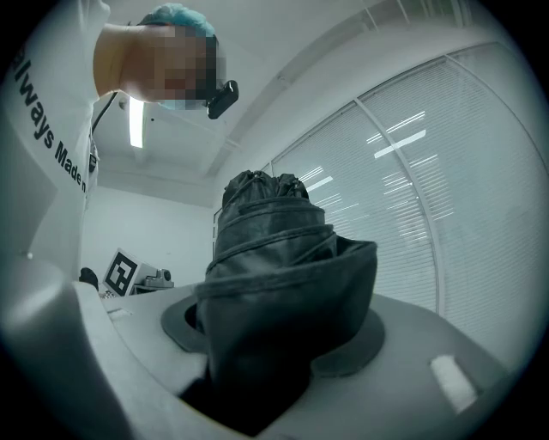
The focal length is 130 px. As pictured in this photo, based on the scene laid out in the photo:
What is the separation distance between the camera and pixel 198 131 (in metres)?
2.334

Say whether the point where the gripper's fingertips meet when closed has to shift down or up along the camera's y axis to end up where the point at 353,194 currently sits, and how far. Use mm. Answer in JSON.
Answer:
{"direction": "up", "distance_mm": 261}

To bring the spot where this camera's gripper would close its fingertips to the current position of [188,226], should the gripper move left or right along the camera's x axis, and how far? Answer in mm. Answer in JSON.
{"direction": "left", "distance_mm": 2302}

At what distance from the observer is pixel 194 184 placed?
350.4cm

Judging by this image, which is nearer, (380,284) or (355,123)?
(380,284)

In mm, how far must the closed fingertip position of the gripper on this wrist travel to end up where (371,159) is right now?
1314

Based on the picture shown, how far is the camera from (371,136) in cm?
92.4

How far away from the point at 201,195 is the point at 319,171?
3.509 meters

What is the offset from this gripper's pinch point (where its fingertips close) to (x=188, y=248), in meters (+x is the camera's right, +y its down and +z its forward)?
(-2.205, 0.731, 2.808)

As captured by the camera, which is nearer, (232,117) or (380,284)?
(380,284)

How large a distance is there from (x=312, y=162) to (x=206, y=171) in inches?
132.82

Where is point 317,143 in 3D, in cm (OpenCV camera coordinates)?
(50.8, -87.7, 137.2)

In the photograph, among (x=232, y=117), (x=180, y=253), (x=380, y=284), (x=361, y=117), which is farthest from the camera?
(x=180, y=253)

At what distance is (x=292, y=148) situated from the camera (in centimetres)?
165.8

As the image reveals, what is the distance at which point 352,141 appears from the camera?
1.066 metres

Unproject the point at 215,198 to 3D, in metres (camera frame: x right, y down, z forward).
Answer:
(-1.736, -0.588, 3.595)

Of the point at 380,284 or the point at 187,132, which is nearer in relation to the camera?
the point at 380,284

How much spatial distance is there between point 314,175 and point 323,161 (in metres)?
0.183

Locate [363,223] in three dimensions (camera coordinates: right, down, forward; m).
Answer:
(0.733, 0.048, 0.954)

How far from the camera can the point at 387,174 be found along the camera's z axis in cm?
82.7

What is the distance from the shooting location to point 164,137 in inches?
85.29

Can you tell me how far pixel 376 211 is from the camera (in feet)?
2.900

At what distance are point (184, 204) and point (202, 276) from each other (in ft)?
6.523

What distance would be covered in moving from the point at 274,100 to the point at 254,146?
3.542ft

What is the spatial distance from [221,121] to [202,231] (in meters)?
2.742

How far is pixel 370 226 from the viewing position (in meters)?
0.910

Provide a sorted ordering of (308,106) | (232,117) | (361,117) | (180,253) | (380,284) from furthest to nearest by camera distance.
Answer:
(180,253) → (232,117) → (308,106) → (361,117) → (380,284)
